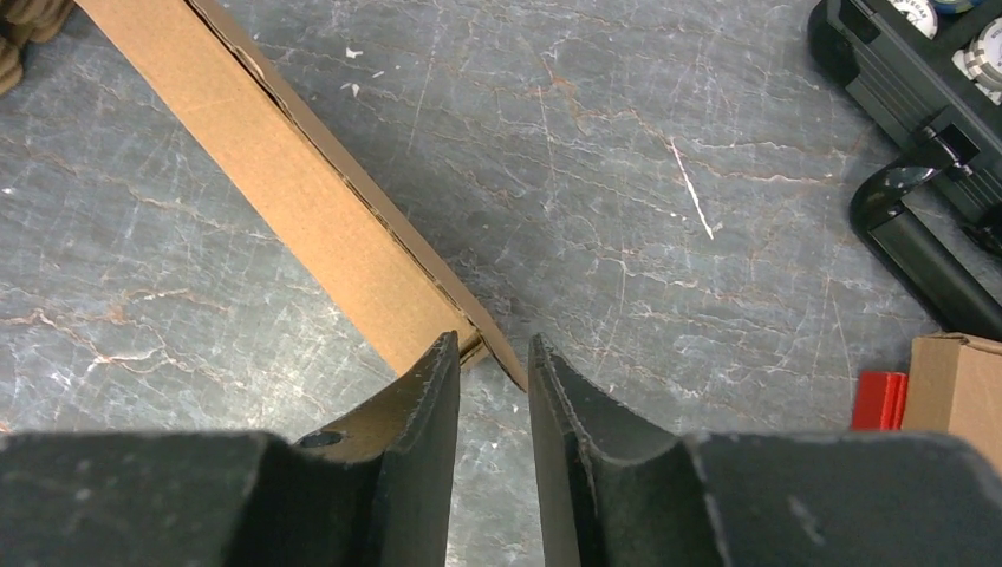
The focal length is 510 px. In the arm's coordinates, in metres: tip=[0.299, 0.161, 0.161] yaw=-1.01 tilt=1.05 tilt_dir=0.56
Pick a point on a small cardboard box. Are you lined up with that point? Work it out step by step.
Small cardboard box: pixel (955, 375)
Spot straight below the gripper: (493, 346)
Gap right in the picture: about 0.227 m
Gap up in the picture: about -0.010 m
Picture right, in the arm's axes = (cos(yaw), sin(yaw)) = (cos(-1.01), sin(-1.01)) = (0.532, -0.847)
Picture up, in the arm's axes = (-sin(yaw), cos(yaw)) = (0.847, 0.532)
Move = gap right * picture right + gap up * picture up = 0.227 * (0.532, -0.847) + (-0.010) * (0.847, 0.532) = (0.112, -0.198) m
New position = tip + move = (0.299, 0.161) + (0.112, -0.198) = (0.411, -0.037) m
Length of the move = sqrt(0.112^2 + (-0.198)^2) = 0.227 m
Lined up (within 0.02 m)? 0.227 >= 0.02, so no
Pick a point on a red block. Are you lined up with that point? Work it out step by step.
Red block: pixel (878, 412)
Spot straight below the gripper: (493, 346)
Gap right in the picture: about 0.209 m
Gap up in the picture: about -0.031 m
Picture right, in the arm's axes = (cos(yaw), sin(yaw)) = (cos(-1.01), sin(-1.01)) = (0.532, -0.847)
Picture up, in the arm's axes = (-sin(yaw), cos(yaw)) = (0.847, 0.532)
Move = gap right * picture right + gap up * picture up = 0.209 * (0.532, -0.847) + (-0.031) * (0.847, 0.532) = (0.085, -0.194) m
New position = tip + move = (0.299, 0.161) + (0.085, -0.194) = (0.384, -0.033) m
Length of the move = sqrt(0.085^2 + (-0.194)^2) = 0.212 m
Lined up (within 0.02 m)? 0.212 >= 0.02, so no
